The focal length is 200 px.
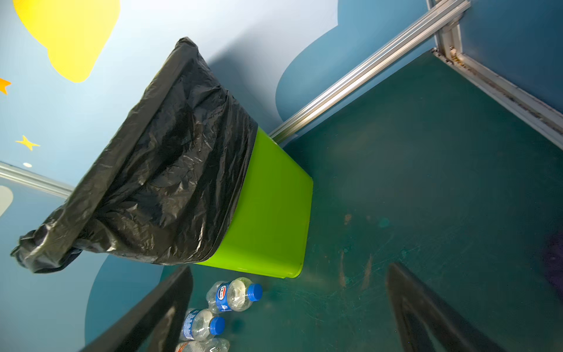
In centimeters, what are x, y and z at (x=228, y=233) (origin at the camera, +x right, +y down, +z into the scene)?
(-7.8, 9.3, 28.5)

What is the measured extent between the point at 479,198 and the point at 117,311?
105.6 centimetres

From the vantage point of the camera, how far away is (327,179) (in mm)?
485

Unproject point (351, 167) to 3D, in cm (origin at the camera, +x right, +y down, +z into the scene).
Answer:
(15.9, 0.6, 45.4)

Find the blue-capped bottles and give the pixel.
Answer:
(234, 294)

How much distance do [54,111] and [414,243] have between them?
867 millimetres

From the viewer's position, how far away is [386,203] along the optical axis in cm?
36.9

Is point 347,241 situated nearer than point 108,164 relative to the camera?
No

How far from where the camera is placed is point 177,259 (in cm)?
24.7

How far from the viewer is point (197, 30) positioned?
412mm

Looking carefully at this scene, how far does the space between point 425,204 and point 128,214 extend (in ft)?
1.36

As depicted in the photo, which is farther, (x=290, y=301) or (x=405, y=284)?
(x=290, y=301)

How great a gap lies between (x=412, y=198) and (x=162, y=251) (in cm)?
38.5

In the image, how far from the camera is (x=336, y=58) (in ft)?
1.57

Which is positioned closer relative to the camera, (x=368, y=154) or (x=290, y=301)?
(x=290, y=301)

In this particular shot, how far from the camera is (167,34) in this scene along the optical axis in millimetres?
414

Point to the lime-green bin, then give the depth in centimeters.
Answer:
(274, 213), 36.5 centimeters

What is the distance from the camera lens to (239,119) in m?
0.34

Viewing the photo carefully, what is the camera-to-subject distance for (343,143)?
1.650ft
